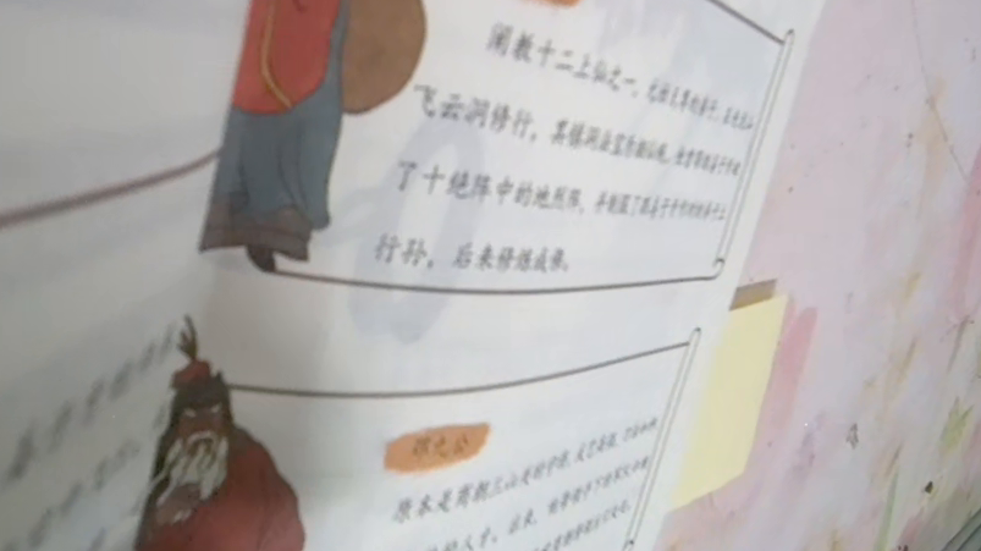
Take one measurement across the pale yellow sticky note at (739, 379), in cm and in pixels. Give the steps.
Actual span ≈ 5.4 cm
Opposite edges: (706, 494), (767, 288)
Span in the image = √((767 - 706)² + (494 - 288)²) = 215 px
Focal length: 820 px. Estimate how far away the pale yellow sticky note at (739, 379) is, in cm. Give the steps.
Depth = focal length × actual span / span in the image = 820 × 5.4 / 215 = 20.6 cm
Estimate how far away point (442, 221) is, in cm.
11.7
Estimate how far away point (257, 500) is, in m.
0.118
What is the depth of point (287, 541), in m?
0.123
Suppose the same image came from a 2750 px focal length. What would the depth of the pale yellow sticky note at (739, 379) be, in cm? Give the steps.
Depth = focal length × actual span / span in the image = 2750 × 5.4 / 215 = 69.1 cm
